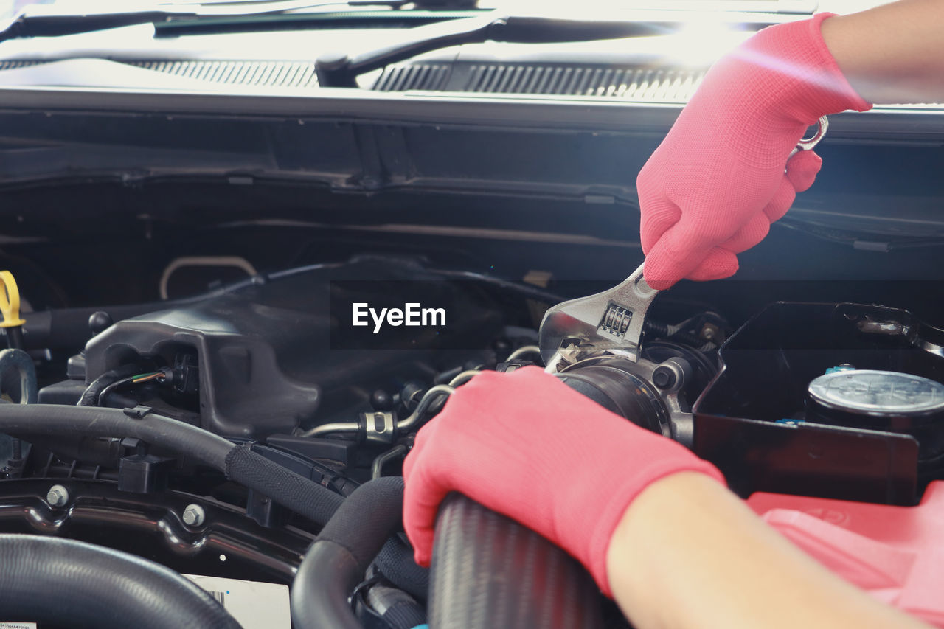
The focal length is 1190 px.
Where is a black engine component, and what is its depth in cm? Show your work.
Position in the image: (286, 345)
Edges: (85, 376), (498, 313)
Size in pixels = sqrt((498 - 85)^2 + (376 - 313)^2) = 418 px
Physical size ≈ 38.4 cm
Distance from the camera = focal length * physical size / size in pixels = 1190 * 38.4 / 418 = 109.3 cm
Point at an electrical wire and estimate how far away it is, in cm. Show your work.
Position in the image: (130, 382)
Edges: (98, 394), (164, 372)
Size in pixels = sqrt((164 - 98)^2 + (394 - 372)^2) = 70 px
Physical size ≈ 6.0 cm
Distance from the camera = focal length * physical size / size in pixels = 1190 * 6.0 / 70 = 102.0 cm
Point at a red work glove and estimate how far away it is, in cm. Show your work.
Position in the image: (536, 463)
Edges: (411, 454), (720, 474)
Size in pixels = sqrt((720 - 411)^2 + (474 - 454)^2) = 310 px
Physical size ≈ 18.6 cm
Distance from the camera = focal length * physical size / size in pixels = 1190 * 18.6 / 310 = 71.4 cm
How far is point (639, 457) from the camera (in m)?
0.682
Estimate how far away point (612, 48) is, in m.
1.105
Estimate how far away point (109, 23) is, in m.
1.304
